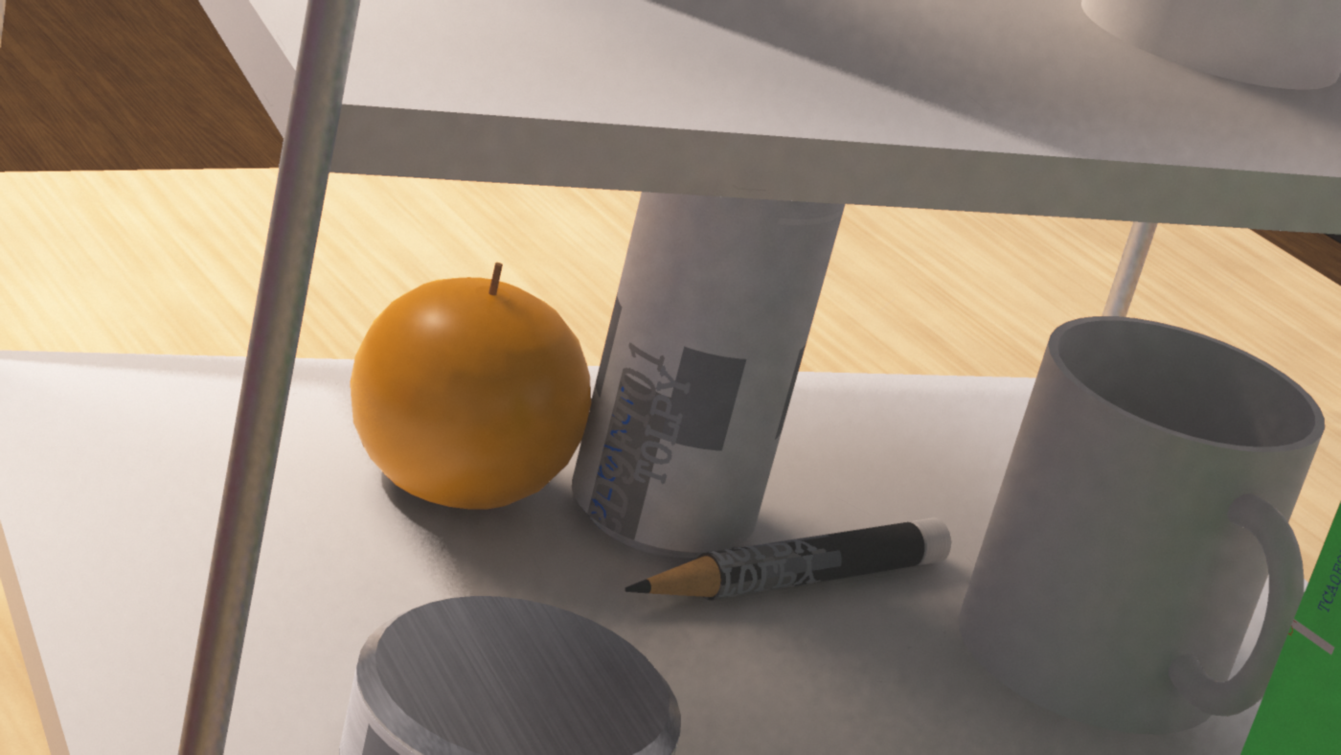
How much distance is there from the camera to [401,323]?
29.50 inches

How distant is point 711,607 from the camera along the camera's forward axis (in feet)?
2.485

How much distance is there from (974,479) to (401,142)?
1.501ft

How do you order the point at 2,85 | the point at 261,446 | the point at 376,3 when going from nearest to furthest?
the point at 261,446 → the point at 376,3 → the point at 2,85

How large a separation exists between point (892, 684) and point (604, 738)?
0.149 m

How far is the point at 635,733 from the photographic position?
62.3 centimetres

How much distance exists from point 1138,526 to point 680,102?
28.0cm

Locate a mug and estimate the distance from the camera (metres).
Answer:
(1144,528), 0.718 metres

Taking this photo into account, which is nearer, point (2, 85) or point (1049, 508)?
point (1049, 508)

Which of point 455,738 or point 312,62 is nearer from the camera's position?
point 312,62

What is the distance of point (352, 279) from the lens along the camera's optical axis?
0.944 m

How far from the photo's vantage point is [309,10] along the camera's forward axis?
1.435 feet

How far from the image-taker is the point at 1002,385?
3.150 feet

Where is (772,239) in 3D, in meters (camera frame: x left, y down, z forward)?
(-0.030, -0.041, 0.727)

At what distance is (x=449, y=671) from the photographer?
24.76 inches

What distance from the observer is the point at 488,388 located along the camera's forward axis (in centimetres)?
73.7

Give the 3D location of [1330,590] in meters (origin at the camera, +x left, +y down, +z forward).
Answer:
(-0.150, 0.048, 0.561)

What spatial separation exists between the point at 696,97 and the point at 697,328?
0.802ft
